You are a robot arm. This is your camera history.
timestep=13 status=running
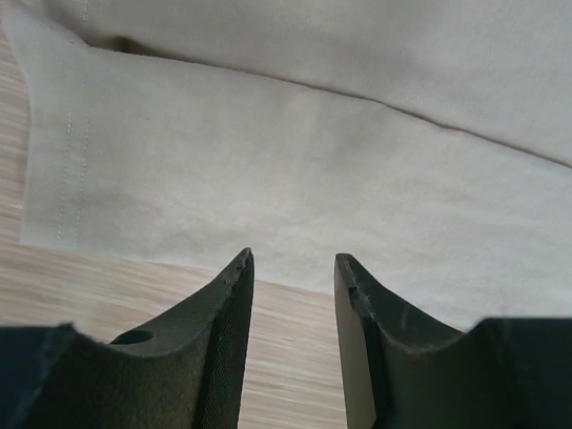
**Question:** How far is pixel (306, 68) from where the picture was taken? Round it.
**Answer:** The depth is 0.16m.

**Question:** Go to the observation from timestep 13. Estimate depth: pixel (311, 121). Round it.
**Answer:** 0.17m from the camera.

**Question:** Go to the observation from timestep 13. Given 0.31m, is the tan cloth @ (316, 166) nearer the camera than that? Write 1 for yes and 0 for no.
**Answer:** 1

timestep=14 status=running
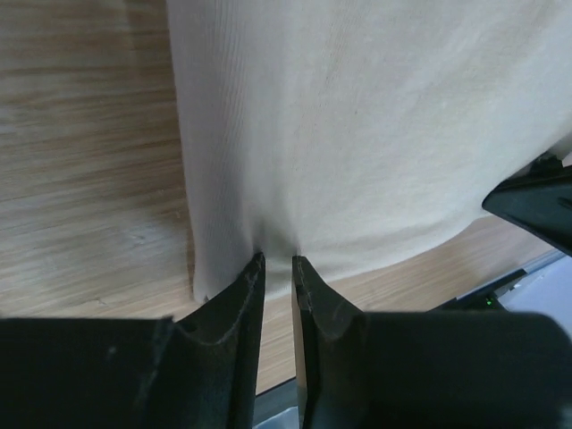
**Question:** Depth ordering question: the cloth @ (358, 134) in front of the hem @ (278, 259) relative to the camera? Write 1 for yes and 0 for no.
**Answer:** 1

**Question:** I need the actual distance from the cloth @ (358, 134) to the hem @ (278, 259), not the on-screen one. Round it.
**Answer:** Best guess: 0.06m.

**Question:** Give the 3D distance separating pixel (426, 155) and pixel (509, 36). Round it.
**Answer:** It comes to 0.05m.

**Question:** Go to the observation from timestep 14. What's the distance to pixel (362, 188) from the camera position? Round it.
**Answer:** I'd estimate 0.14m.

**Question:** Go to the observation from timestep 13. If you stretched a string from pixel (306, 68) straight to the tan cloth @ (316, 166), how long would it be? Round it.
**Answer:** The distance is about 0.04m.

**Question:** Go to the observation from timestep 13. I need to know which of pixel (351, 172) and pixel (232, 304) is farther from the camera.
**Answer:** That would be pixel (351, 172).

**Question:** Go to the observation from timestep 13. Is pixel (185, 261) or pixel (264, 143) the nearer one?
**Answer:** It's pixel (264, 143).

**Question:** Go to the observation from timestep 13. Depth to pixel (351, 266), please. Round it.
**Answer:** 0.13m, roughly.

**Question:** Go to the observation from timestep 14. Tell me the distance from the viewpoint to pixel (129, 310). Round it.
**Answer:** The camera is 0.14m from pixel (129, 310).

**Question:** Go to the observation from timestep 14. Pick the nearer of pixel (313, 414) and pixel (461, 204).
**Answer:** Pixel (313, 414) is closest.

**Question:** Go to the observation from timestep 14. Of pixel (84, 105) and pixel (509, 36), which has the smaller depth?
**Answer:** Going with pixel (84, 105).

